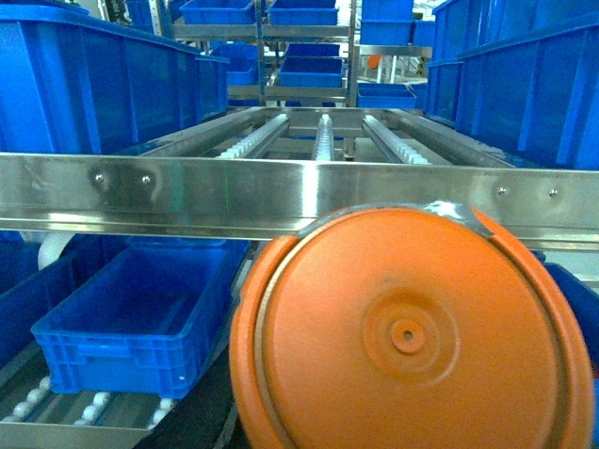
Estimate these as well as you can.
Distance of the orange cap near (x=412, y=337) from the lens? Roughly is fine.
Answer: Roughly 7 centimeters.
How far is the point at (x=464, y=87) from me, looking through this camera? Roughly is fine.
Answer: Roughly 78 centimeters from the viewpoint.
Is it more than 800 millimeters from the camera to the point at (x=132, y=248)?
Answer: yes
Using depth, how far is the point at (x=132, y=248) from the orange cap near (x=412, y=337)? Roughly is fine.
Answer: Just about 118 centimeters.
